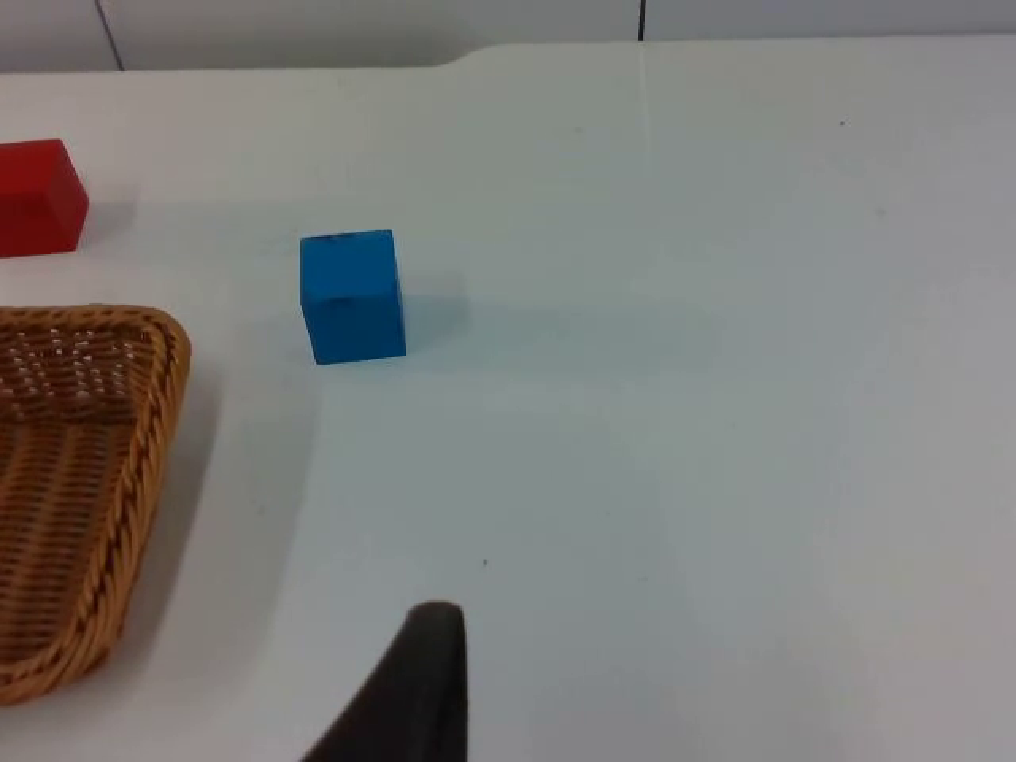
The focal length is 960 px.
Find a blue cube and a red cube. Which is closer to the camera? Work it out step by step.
Blue cube: at (351, 297), depth: about 49.0 cm
Red cube: at (43, 202), depth: about 56.4 cm
Compare the depths: 49.0 < 56.4
Closer to the camera: blue cube
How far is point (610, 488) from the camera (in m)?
0.468
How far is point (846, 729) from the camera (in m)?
0.389
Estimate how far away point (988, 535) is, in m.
0.445
